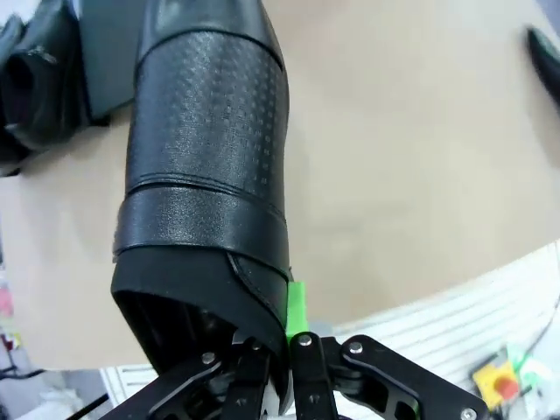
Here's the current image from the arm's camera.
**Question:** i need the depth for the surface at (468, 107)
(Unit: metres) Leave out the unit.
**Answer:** 0.406

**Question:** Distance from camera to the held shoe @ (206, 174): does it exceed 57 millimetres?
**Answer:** yes

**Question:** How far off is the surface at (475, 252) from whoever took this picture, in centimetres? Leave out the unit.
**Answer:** 39.0

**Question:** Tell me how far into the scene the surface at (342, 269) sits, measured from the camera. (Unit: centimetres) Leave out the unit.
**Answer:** 39.7

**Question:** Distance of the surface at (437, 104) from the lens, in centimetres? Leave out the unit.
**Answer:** 40.8

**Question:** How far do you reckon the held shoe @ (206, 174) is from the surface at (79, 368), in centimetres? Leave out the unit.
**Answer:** 49.9

